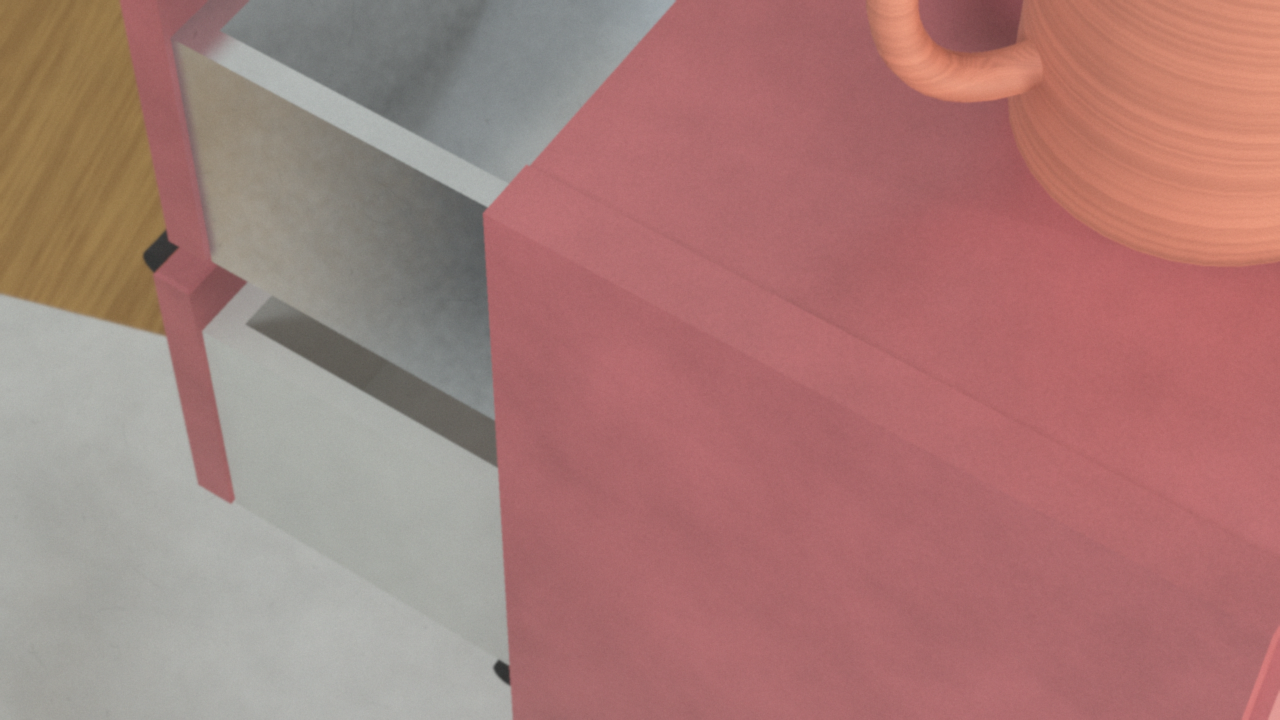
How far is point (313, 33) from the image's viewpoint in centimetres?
69.9

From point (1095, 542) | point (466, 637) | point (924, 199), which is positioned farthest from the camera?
point (466, 637)

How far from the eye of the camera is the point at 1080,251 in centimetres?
57.8

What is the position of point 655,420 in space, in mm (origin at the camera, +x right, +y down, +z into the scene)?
(3, 13, 601)

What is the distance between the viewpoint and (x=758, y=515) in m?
0.604

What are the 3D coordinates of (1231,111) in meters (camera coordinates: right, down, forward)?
(0.111, -0.047, 0.538)

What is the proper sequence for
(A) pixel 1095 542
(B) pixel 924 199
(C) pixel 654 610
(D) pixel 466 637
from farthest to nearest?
(D) pixel 466 637
(C) pixel 654 610
(B) pixel 924 199
(A) pixel 1095 542

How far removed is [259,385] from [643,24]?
0.461 ft

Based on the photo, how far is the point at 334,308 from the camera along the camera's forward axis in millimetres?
706

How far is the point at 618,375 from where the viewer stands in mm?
597

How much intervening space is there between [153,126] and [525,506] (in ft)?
0.425

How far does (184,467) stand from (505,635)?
52.9 cm

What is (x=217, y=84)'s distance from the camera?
2.168 ft

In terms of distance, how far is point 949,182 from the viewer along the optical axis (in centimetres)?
58.8

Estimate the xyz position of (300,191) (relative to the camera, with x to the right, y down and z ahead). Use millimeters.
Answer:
(-80, -40, 674)

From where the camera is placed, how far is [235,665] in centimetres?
122.7

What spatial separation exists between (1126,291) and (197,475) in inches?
13.38

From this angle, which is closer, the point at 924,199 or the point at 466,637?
the point at 924,199

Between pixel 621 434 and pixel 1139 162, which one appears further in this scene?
pixel 621 434

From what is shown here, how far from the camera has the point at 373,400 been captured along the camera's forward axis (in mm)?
746

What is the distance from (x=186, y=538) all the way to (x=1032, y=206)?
2.435ft

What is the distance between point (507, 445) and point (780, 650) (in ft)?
0.251

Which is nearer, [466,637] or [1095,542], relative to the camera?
[1095,542]
